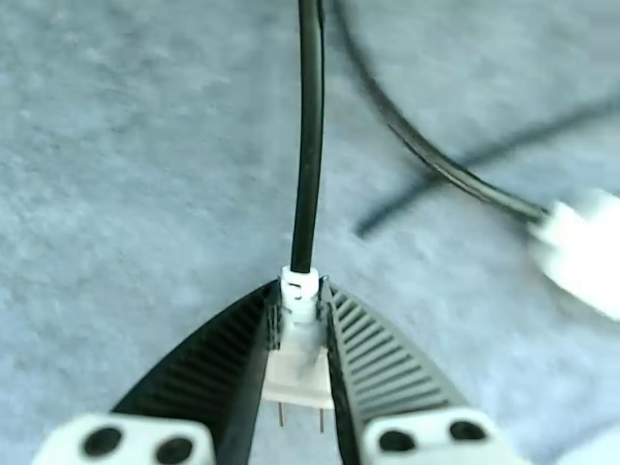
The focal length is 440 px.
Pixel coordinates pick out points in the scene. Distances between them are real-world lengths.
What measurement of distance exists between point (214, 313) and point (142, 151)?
6.0cm

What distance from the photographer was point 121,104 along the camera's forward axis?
120 mm

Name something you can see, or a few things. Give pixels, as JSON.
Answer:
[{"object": "two-prong plug", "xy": [301, 373]}]

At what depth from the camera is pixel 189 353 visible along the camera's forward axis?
98 mm

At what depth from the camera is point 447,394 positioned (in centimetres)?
8.6

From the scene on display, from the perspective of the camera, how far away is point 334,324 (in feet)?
0.362

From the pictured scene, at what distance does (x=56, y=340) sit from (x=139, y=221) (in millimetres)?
61

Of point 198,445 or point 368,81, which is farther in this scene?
point 368,81

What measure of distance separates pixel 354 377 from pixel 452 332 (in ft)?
0.240

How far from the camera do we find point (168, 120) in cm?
12.2

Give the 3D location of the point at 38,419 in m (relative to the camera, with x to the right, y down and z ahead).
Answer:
(-0.111, 0.076, 0.178)

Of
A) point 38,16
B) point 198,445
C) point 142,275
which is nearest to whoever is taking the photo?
point 198,445

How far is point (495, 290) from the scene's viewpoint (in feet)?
0.476

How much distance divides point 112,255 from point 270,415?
0.285ft

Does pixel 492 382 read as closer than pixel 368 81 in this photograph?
No

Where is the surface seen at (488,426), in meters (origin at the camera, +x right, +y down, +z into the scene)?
(0.031, 0.034, 0.076)

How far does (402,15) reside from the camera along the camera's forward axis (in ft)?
0.356

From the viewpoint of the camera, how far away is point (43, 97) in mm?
119
